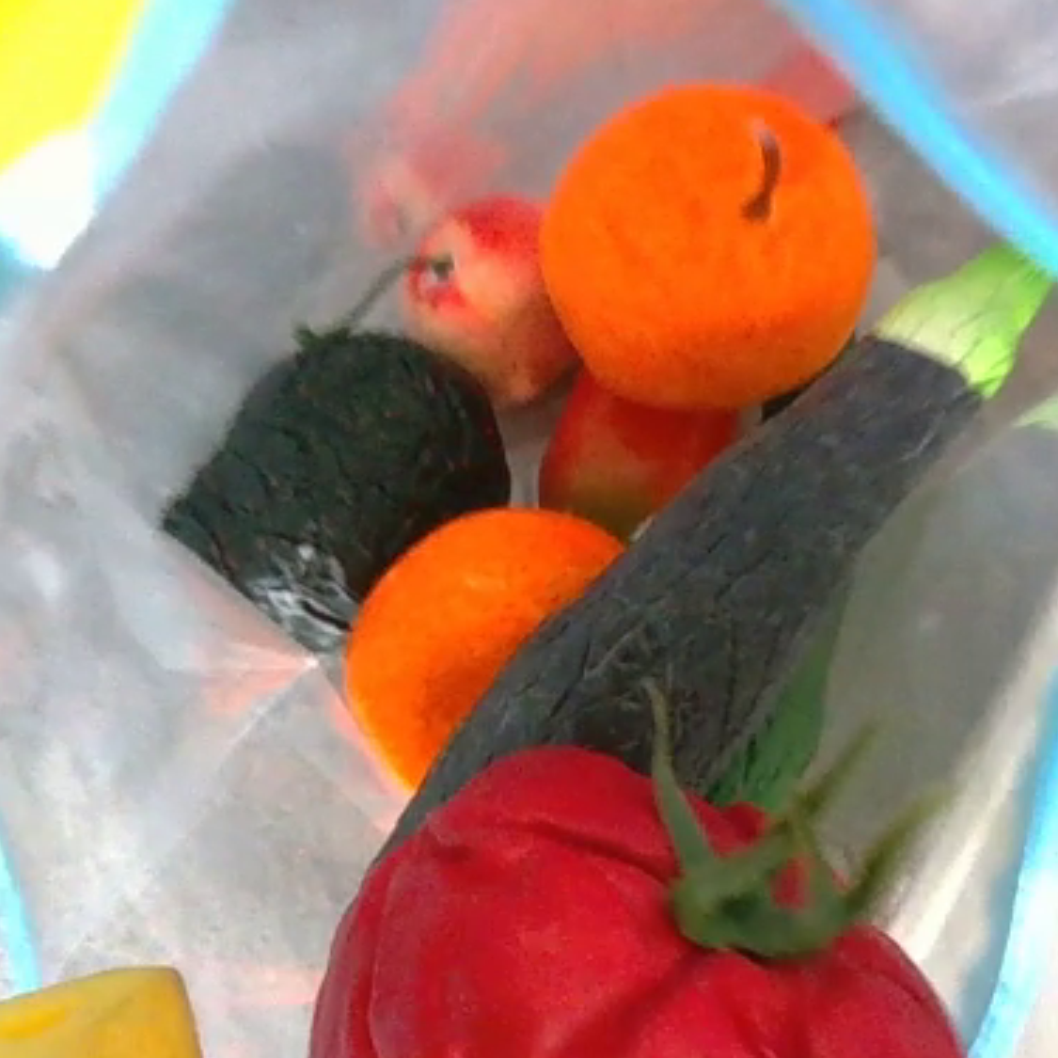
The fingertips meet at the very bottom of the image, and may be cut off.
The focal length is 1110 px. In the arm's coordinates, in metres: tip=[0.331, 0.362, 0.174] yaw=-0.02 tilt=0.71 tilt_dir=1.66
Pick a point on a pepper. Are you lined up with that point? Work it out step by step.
Pepper: at (630, 1050)
Spot straight below the gripper: (656, 1002)
Error right in the picture ≈ -0.003 m
Error up in the picture ≈ -0.004 m
Picture right, in the arm's axes = (cos(yaw), sin(yaw)) = (cos(-0.02), sin(-0.02)) = (1.000, -0.020)
Picture up, in the arm's axes = (-sin(yaw), cos(yaw)) = (0.020, 1.000)
Move = error right · picture right + error up · picture up = -0.003 · (1.000, -0.020) + (-0.004) · (0.020, 1.000) = (-0.003, -0.004) m
New position = tip + move = (0.331, 0.362) + (-0.003, -0.004) = (0.328, 0.358) m
Distance to move = √((-0.003)² + (-0.004)²) = 0.005 m
Lined up (within 0.02 m)? 0.005 < 0.02, so yes
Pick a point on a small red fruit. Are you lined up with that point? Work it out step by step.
Small red fruit: at (483, 303)
Spot straight below the gripper: (656, 1002)
Error right in the picture ≈ -0.042 m
Error up in the picture ≈ 0.132 m
Picture right, in the arm's axes = (cos(yaw), sin(yaw)) = (cos(-0.02), sin(-0.02)) = (1.000, -0.020)
Picture up, in the arm's axes = (-sin(yaw), cos(yaw)) = (0.020, 1.000)
Move = error right · picture right + error up · picture up = -0.042 · (1.000, -0.020) + 0.132 · (0.020, 1.000) = (-0.039, 0.133) m
New position = tip + move = (0.331, 0.362) + (-0.039, 0.133) = (0.292, 0.495) m
Distance to move = √((-0.039)² + 0.133²) = 0.139 m
Lined up (within 0.02 m)? 0.139 ≥ 0.02, so no
